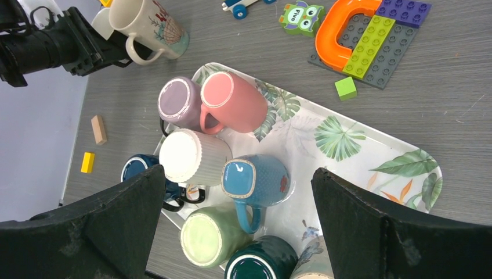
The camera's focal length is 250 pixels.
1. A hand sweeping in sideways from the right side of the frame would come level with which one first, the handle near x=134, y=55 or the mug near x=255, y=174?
the mug
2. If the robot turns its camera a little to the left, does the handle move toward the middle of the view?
yes
